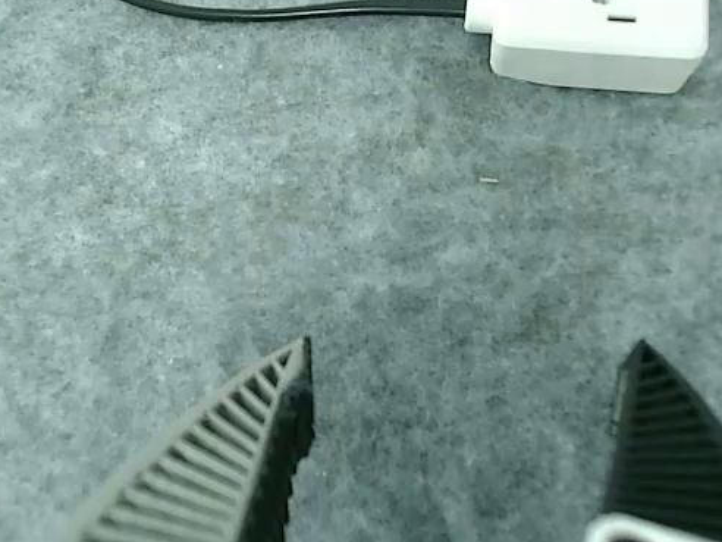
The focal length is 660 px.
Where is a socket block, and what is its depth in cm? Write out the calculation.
Location: (599, 19)
Opposite edges: (465, 15), (707, 23)
Apparent size = √((707 - 465)² + (23 - 15)²) = 242 px
Physical size ≈ 5.6 cm
Distance = focal length · physical size / apparent size = 660 · 5.6 / 242 = 15.3 cm
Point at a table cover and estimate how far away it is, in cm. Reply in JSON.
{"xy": [204, 207], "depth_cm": 16.4}
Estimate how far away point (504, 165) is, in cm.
16.6
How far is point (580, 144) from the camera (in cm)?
16.7
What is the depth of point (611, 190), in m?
0.163
